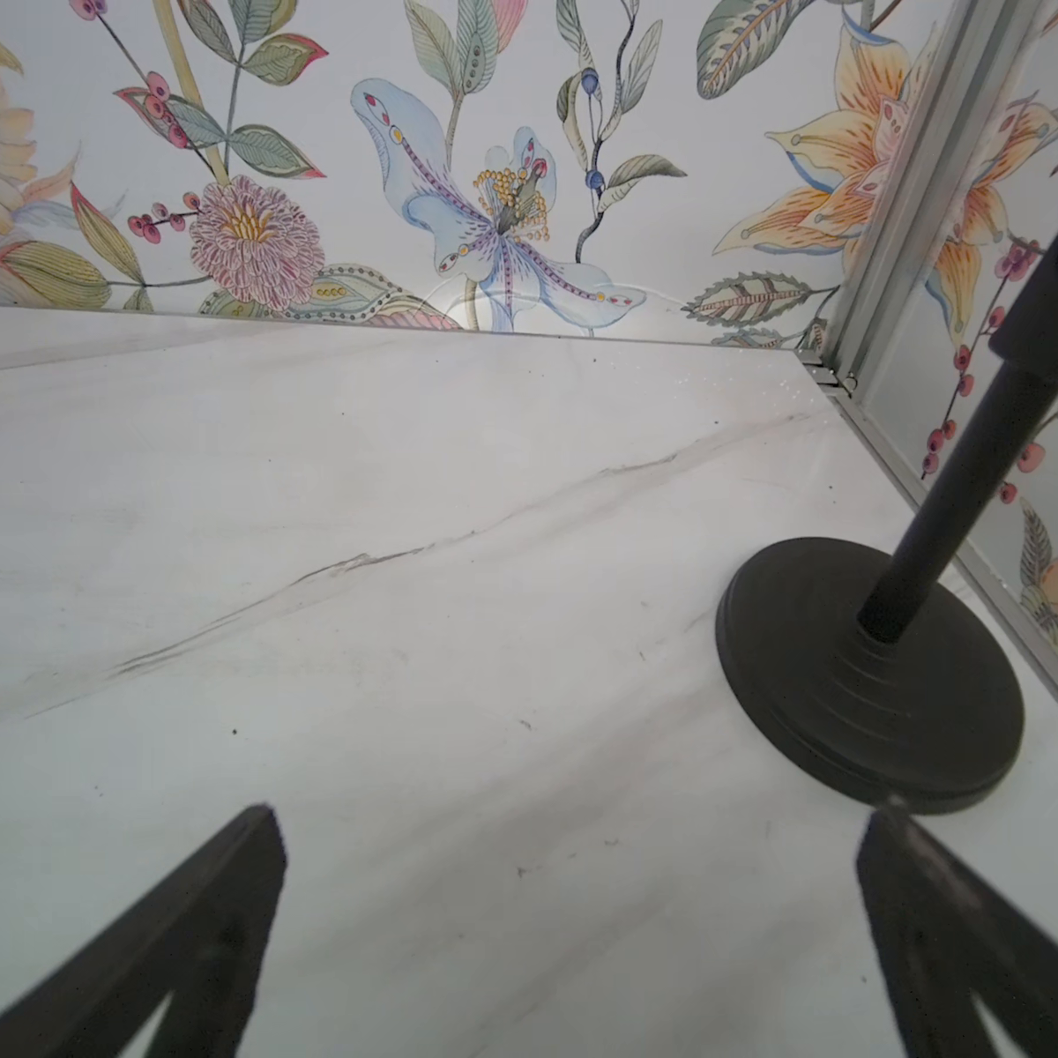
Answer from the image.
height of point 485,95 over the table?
5.1 inches.
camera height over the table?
7.6 inches.
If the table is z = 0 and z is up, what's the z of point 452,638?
0.0 inches.
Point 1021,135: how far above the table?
5.9 inches.
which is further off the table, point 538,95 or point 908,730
Point 538,95.
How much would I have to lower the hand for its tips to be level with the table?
3.7 inches.
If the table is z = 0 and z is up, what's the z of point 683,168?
4.0 inches.
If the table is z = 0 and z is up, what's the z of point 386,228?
1.8 inches.
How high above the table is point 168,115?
4.0 inches.
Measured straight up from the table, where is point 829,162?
4.5 inches.
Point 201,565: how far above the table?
0.0 inches.
